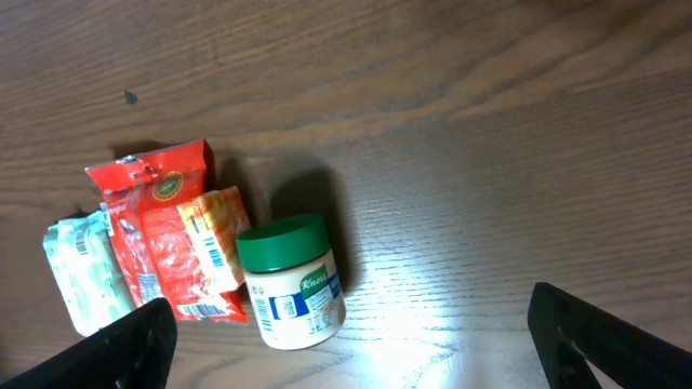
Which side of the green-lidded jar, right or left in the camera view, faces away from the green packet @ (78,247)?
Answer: right
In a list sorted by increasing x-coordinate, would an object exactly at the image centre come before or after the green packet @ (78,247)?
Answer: after
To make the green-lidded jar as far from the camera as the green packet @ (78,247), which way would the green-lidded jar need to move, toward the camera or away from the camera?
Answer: away from the camera
